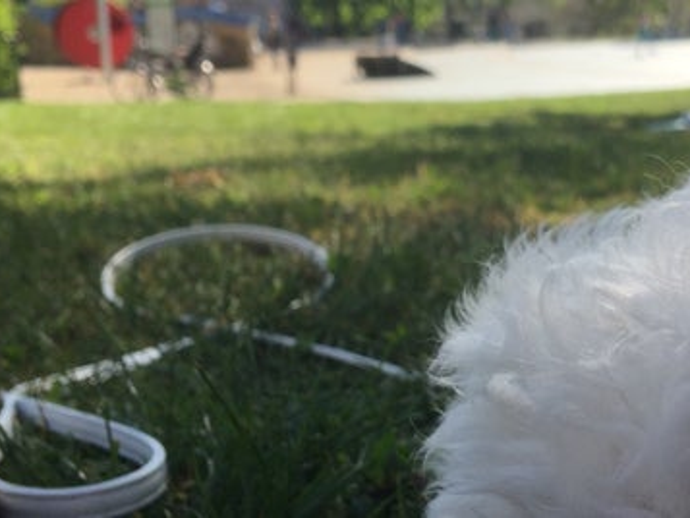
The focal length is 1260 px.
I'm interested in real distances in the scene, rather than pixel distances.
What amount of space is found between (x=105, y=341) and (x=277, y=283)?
1.99ft

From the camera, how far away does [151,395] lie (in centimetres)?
252

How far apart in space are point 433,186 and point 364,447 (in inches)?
148

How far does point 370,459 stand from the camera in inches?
83.4

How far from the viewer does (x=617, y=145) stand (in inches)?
317

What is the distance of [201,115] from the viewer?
13.6 m

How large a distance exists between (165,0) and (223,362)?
26.2 meters

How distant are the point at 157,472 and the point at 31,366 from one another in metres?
1.12

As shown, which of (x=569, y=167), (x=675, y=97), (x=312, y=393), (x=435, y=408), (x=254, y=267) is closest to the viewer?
(x=435, y=408)

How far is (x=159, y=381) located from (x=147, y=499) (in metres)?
0.75

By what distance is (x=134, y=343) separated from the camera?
3127 mm

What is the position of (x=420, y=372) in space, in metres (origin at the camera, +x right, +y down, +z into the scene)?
(0.15, 0.23, 2.58)

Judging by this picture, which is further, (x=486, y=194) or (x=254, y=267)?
(x=486, y=194)

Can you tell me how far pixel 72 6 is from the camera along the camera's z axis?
2693 cm

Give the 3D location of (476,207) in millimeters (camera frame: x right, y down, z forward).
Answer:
(531, -208, 5082)

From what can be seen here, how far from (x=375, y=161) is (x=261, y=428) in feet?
17.0

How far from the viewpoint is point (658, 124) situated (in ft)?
37.2

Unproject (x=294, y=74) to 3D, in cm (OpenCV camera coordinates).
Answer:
(-133, -494, 3398)

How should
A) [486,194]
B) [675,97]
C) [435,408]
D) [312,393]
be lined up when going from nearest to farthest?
[435,408] → [312,393] → [486,194] → [675,97]

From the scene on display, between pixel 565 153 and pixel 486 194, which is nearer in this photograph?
pixel 486 194

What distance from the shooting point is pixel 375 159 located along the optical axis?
295 inches

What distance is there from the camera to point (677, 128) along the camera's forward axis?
1014 centimetres
